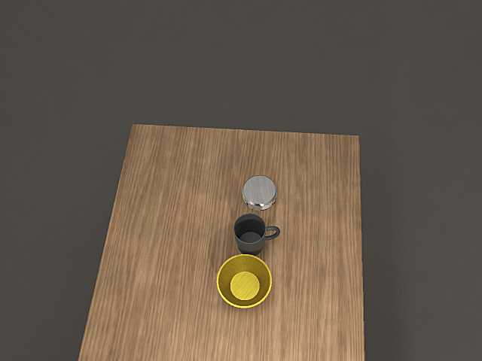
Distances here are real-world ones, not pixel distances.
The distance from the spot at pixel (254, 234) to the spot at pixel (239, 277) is 11.1 centimetres.
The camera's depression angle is 62 deg.
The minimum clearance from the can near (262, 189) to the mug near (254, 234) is 5.2 centimetres.
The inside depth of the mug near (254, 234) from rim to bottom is 9.3 centimetres.
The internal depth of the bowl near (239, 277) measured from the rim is 4.1 centimetres.
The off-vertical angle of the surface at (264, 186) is 90 deg.
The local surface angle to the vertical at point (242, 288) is 90 deg.
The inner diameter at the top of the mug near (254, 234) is 6.9 centimetres.
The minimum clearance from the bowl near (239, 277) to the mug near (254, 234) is 0.8 centimetres.
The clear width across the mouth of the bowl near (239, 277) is 11.3 centimetres.
